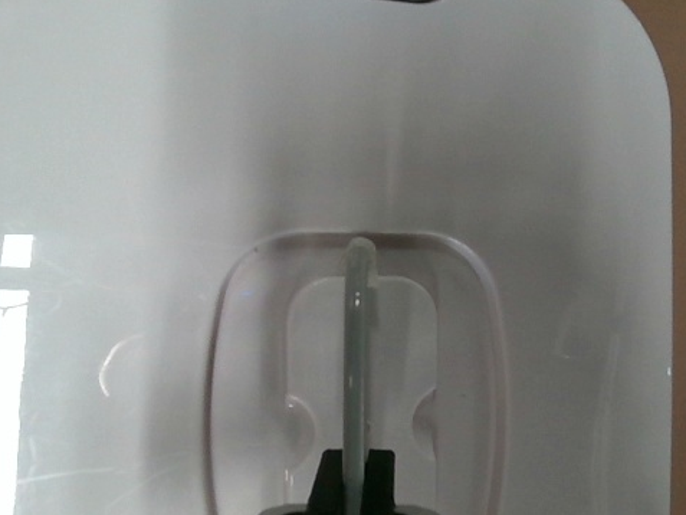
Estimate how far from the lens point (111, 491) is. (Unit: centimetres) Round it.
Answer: approximately 19 centimetres
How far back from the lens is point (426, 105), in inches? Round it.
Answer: approximately 8 inches
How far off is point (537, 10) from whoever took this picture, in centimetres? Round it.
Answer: approximately 21 centimetres
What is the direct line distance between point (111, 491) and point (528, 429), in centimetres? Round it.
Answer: approximately 16 centimetres
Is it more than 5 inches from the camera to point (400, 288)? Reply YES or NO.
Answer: YES
